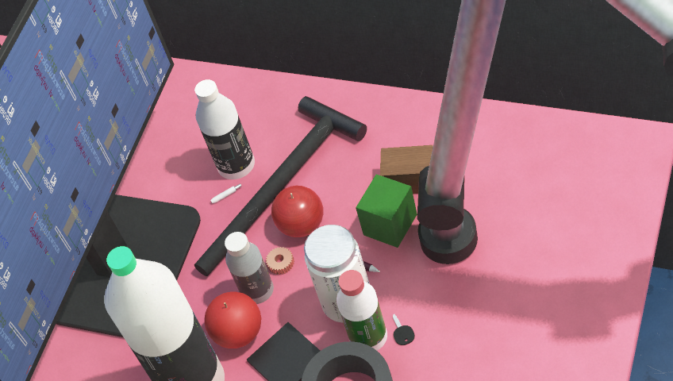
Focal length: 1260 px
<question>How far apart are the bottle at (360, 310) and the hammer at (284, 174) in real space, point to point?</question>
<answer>0.32 m</answer>
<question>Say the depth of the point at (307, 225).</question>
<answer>Around 1.73 m.</answer>
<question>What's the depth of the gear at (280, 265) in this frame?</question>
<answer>Its depth is about 1.73 m.</answer>
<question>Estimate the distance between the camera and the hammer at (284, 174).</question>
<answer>1.81 m or so.</answer>
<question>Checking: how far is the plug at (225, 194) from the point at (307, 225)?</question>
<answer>~0.16 m</answer>
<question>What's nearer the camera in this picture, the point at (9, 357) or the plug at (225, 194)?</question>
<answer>The nearer one is the point at (9, 357).</answer>
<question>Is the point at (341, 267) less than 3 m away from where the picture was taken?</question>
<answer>Yep.</answer>
